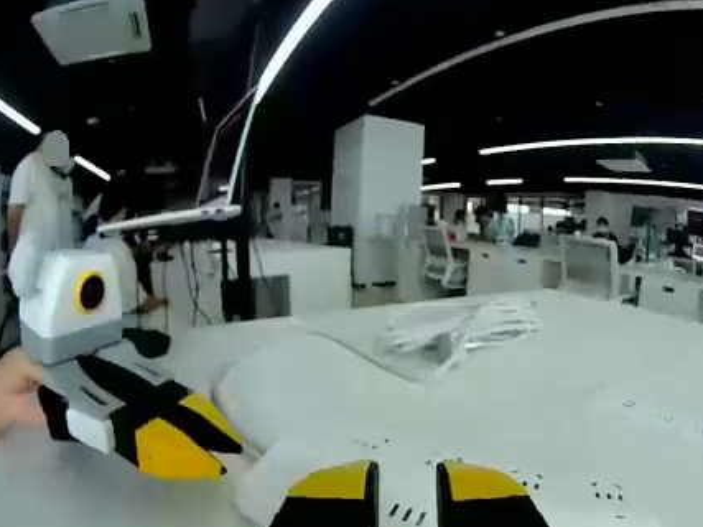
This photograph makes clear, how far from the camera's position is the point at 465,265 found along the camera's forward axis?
3.052 metres

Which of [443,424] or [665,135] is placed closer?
[443,424]

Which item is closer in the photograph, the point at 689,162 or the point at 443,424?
the point at 443,424

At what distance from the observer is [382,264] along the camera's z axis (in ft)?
14.484

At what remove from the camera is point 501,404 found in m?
0.263

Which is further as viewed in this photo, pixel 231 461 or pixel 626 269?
pixel 626 269

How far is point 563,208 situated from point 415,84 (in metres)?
2.758

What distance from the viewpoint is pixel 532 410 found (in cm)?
24.4

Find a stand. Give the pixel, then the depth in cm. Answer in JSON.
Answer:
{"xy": [181, 219], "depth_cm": 56.1}

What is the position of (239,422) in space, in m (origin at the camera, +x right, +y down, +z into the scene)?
(-0.095, 0.123, 0.251)

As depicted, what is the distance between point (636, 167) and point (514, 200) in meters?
1.977

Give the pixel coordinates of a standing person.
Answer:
[41, 200]

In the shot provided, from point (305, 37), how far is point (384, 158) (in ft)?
7.186

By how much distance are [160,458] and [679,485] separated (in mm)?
320

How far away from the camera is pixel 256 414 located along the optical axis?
0.266 meters

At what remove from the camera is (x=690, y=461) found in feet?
0.405

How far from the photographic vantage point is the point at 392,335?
400 millimetres

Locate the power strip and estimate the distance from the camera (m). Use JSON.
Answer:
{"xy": [577, 521], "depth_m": 0.117}

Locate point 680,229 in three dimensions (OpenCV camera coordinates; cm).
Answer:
(419.9, -65.7, 303.0)

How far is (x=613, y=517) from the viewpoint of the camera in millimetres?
109
